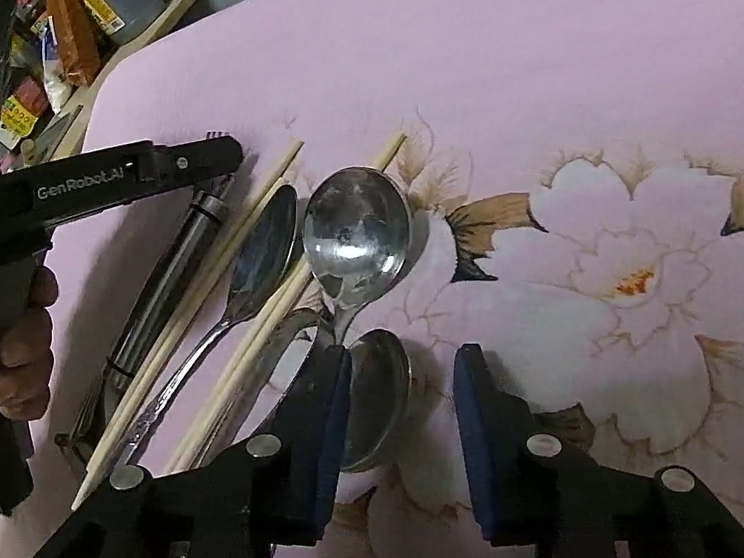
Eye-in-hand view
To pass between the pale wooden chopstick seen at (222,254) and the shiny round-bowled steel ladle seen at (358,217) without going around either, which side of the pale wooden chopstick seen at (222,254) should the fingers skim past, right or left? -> Right.
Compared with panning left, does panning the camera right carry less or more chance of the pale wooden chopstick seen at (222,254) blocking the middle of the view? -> Less.
